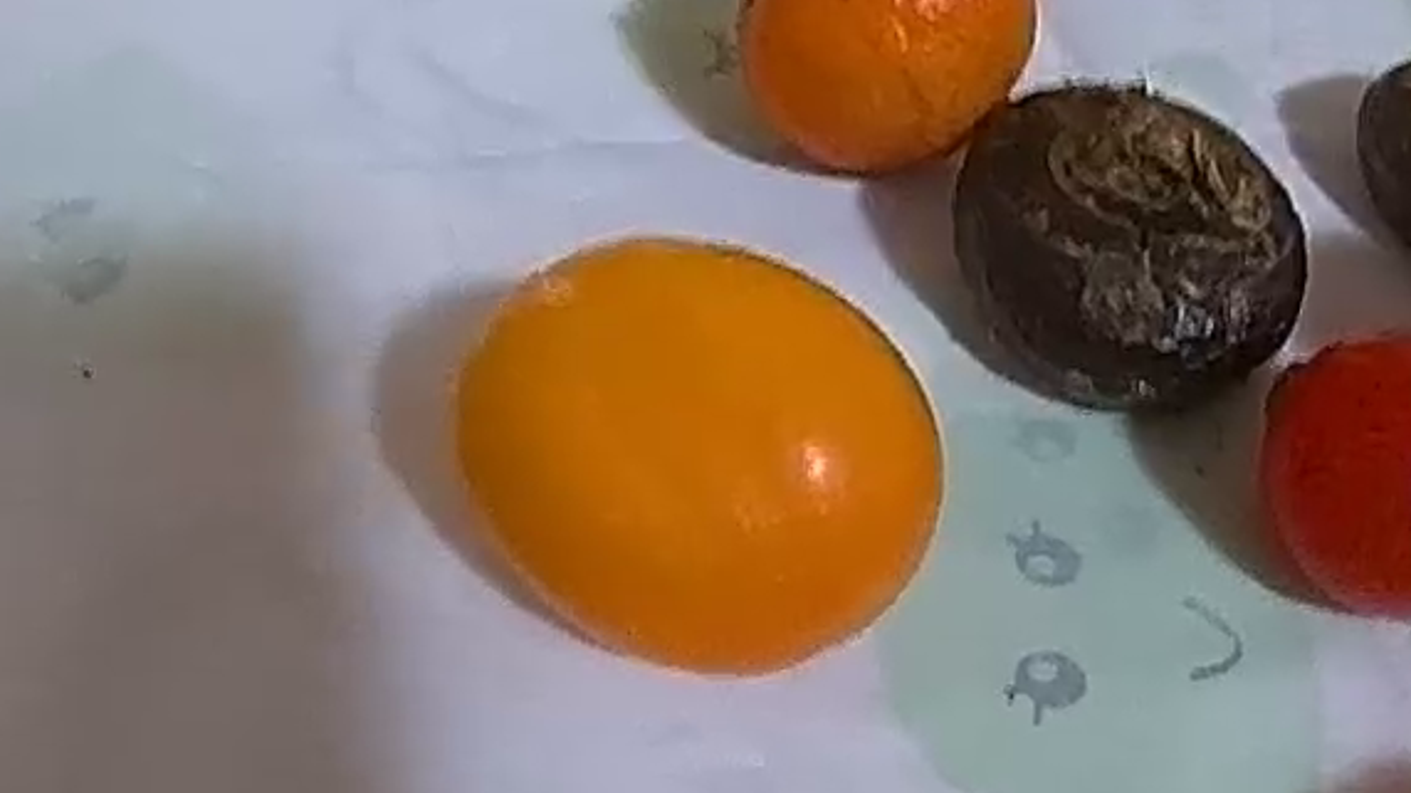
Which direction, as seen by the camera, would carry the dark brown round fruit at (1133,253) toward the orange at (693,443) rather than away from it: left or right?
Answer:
Left
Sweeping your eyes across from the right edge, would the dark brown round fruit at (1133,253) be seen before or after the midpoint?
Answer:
Before
